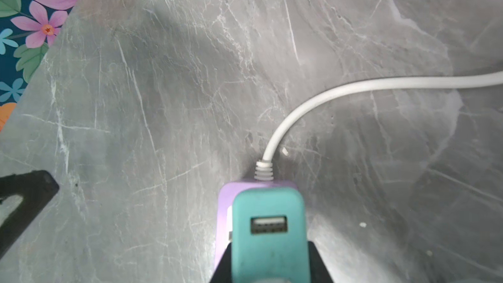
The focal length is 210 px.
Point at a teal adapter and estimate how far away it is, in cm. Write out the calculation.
Position in the image: (269, 217)
Edge pixels: (231, 257), (308, 256)
Apparent size = sqrt((308 - 231)**2 + (257 - 256)**2) = 77 px
True size ~ 2.6 cm
Distance = focal length * true size / apparent size = 210 * 2.6 / 77 = 7.1 cm
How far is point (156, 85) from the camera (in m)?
0.204
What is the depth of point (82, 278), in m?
0.196
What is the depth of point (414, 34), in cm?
15.0
